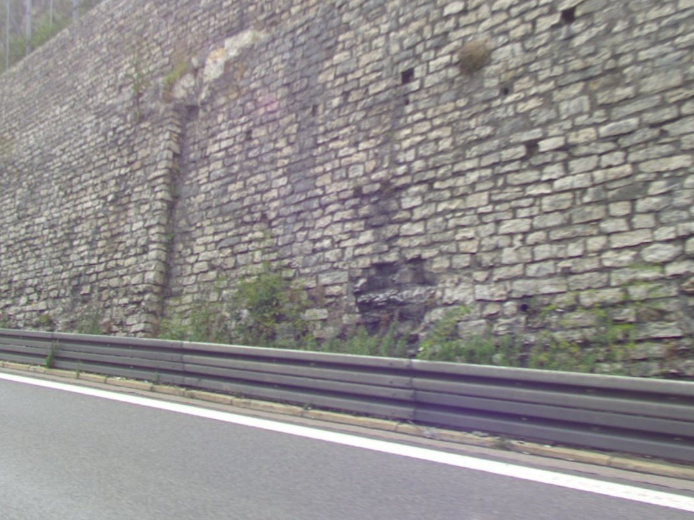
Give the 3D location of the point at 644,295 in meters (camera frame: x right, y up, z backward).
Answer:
(2.95, -0.35, -6.58)

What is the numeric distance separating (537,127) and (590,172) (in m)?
0.89

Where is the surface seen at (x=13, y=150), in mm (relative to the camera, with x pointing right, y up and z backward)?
(-9612, 3075, -18441)

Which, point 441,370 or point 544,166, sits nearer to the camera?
point 441,370

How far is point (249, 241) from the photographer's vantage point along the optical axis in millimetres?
10420

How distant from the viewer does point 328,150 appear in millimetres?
9781

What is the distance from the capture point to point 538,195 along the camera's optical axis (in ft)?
24.6

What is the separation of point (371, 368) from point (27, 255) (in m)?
10.6

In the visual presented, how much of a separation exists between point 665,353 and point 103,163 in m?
11.1

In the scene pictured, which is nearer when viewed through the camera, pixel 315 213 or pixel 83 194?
pixel 315 213

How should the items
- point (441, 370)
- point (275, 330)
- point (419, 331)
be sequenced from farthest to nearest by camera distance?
point (275, 330) → point (419, 331) → point (441, 370)

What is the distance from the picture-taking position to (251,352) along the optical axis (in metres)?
8.39

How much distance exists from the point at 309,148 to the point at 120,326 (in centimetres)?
477

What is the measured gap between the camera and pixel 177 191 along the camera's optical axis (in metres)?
12.0

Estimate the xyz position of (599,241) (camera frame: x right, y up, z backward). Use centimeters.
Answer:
(264, 18, -692)

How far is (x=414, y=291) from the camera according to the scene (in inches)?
323

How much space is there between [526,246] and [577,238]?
0.57 meters

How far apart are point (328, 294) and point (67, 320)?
6499mm

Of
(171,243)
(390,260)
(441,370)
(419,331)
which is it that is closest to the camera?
(441,370)

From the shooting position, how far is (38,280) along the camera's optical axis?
1403 cm

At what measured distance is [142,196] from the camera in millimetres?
12160

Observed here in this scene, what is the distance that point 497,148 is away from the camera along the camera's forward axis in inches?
314

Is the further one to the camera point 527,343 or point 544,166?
point 544,166
